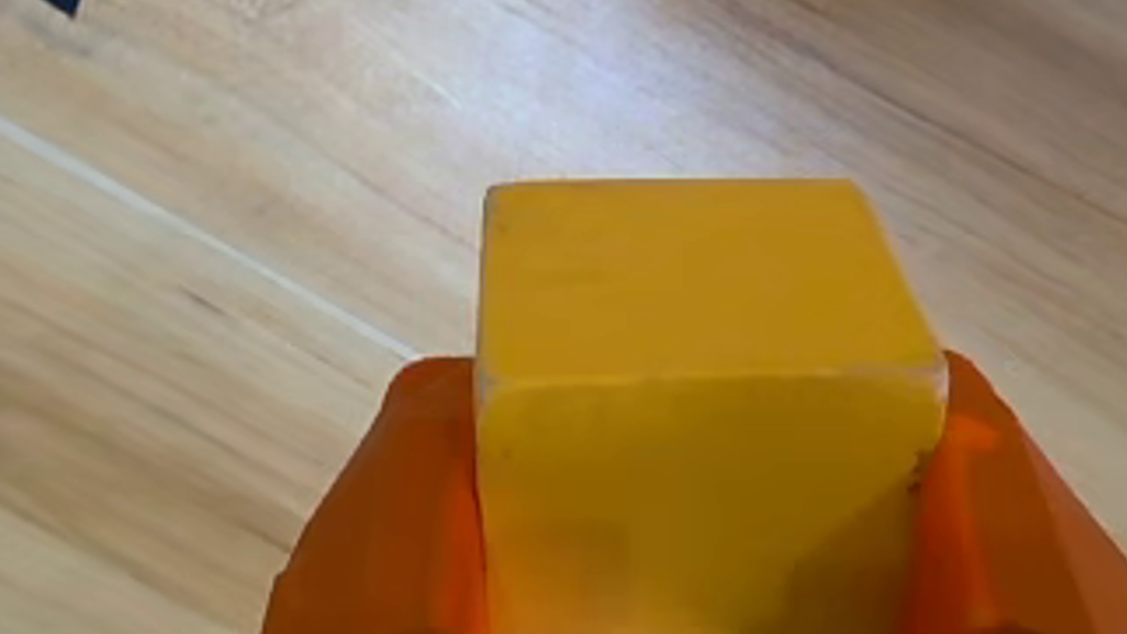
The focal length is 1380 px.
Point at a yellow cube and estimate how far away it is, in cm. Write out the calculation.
Pixel: (708, 352)
Edges: (477, 457), (925, 457)
Size in the image = 925 − 477 = 448 px
Actual size ≈ 3.8 cm
Distance = focal length × actual size / size in the image = 1380 × 3.8 / 448 = 11.7 cm
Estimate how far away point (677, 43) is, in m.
0.255
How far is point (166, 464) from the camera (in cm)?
30.8
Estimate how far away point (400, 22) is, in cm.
26.0
